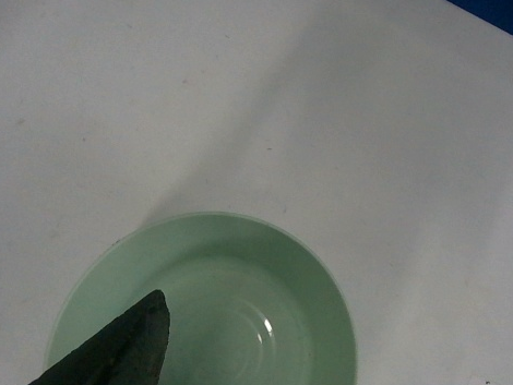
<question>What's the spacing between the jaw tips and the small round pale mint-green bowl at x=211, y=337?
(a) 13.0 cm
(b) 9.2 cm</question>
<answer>a</answer>
